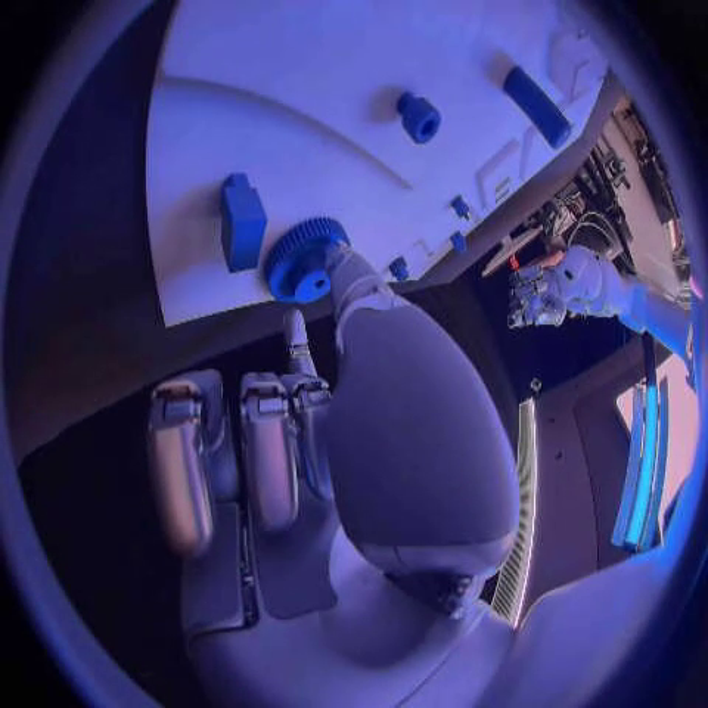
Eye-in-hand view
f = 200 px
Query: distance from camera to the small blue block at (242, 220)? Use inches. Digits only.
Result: 2.1
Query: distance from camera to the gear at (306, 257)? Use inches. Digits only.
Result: 4.3
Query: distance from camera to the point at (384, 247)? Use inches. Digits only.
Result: 7.1
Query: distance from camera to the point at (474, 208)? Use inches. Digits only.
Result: 7.9
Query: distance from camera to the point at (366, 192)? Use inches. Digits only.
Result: 4.2
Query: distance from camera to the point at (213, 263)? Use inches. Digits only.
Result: 3.4
